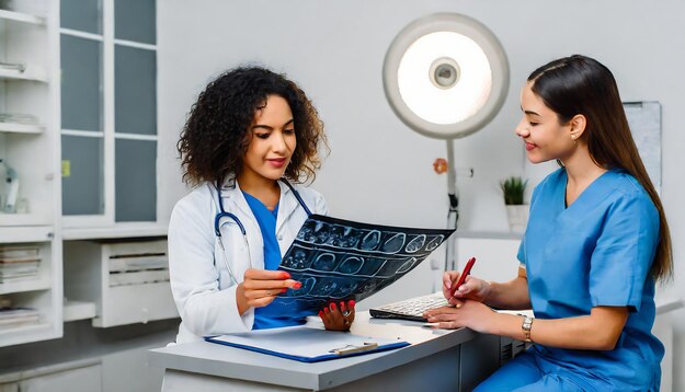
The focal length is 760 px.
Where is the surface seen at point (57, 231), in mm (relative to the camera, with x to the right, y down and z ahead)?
(-1105, 138, 2934)

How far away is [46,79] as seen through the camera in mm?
2903

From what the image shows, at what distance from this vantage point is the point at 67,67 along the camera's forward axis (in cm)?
345

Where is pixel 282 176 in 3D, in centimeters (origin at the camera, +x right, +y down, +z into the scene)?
(-14, -4, 176)

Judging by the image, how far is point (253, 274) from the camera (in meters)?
1.31

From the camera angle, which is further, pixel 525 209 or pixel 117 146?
pixel 117 146

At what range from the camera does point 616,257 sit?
130cm

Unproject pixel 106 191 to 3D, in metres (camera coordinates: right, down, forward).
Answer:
(-1.08, -0.02, 3.47)

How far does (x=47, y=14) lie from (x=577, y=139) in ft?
7.42

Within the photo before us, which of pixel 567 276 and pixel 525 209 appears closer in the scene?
pixel 567 276

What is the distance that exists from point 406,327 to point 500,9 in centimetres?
180

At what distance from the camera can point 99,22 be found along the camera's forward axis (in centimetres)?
355

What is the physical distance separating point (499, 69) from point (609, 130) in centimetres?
108

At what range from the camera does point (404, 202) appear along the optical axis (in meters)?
3.16

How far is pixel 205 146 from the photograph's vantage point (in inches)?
65.7

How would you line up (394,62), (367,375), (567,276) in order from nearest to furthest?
(367,375) → (567,276) → (394,62)

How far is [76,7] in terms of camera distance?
3487 millimetres

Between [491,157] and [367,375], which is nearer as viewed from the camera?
[367,375]

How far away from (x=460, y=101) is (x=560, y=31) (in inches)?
22.8

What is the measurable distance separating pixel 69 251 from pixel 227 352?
246 cm

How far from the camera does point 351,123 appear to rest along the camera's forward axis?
330cm

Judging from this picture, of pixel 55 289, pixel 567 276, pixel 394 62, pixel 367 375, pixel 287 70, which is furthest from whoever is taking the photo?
pixel 287 70

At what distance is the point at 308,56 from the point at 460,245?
122 centimetres
